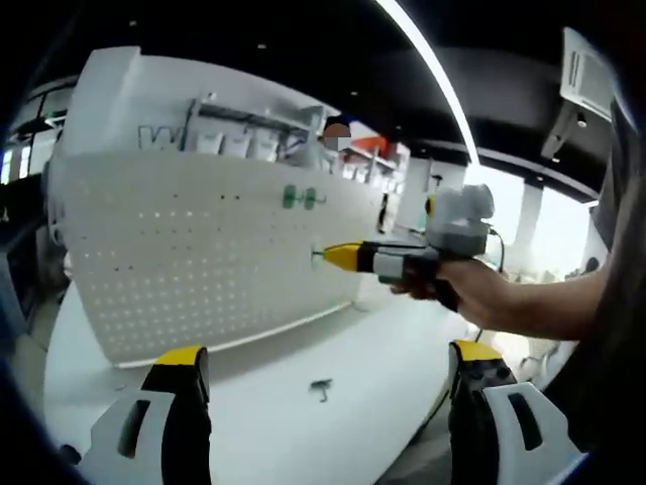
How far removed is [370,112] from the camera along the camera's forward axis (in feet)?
10.716

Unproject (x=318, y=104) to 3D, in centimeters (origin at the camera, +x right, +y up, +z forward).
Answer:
(-12.4, 233.7, 297.1)

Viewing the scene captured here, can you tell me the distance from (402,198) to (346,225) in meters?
5.247

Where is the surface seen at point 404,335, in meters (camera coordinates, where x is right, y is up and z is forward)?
(0.222, -0.252, 0.543)

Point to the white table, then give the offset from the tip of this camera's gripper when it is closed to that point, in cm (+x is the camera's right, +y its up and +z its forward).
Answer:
(263,425), offset (-9.5, -22.9, 11.4)

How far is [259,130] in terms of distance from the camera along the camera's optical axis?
253.7 centimetres

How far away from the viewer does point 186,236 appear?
0.904 feet

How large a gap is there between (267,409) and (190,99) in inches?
116.38

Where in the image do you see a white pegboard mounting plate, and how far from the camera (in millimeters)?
(192, 253), 290 millimeters

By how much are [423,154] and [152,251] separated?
590.0cm

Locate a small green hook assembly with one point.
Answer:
(317,255)

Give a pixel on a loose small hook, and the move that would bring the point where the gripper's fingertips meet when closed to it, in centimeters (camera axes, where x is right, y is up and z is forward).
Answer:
(321, 387), offset (-0.6, -21.5, 21.9)

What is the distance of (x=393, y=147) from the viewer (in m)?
4.445

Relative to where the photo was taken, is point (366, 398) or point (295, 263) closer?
point (366, 398)

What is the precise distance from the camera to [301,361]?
0.403 m

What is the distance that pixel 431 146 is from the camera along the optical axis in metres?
4.302

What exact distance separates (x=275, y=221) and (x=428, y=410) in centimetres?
47.8

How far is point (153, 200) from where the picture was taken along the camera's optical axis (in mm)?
222

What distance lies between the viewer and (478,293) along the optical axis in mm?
166

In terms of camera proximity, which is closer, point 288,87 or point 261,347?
point 261,347

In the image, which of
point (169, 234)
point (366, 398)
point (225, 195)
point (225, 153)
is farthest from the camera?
point (225, 153)
